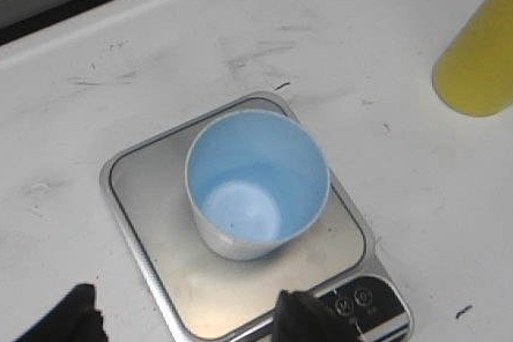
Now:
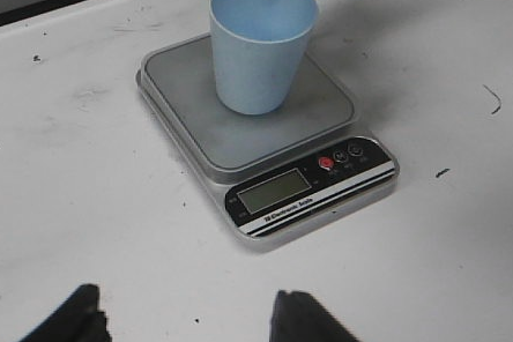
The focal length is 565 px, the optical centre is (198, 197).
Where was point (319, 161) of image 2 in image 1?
hidden
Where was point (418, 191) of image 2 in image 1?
[433, 340]
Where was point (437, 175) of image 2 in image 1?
[457, 315]
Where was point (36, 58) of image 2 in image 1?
out of view
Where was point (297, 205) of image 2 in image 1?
out of view
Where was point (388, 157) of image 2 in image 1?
[402, 307]
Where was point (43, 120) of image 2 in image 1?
out of view
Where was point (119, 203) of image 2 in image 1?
out of view
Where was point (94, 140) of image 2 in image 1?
[48, 261]
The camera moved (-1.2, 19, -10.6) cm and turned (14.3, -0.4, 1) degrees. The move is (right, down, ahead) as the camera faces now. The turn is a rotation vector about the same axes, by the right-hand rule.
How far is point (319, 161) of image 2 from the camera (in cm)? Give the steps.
Match in image 1: hidden, so can't triangulate
Depth ≈ 44.1 cm
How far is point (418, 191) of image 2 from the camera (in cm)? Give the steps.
Match in image 1: (433, 340)
Lens distortion: small
Corrected for the turn = (433, 340) rotated by (-14.3, 0.4, -1) degrees = (466, 500)
Disparity in y = 500 − 191 = 309 px
Pixels from centre = 500 − 197 = 303 px
Depth = (focal length × move down − pixels from centre × move ahead) ÷ disparity = (565 × 19 − 303 × (-10.6)) ÷ 309 = (10735 − (-3211.8)) ÷ 309 = 13946.8 ÷ 309 = 45.1 cm
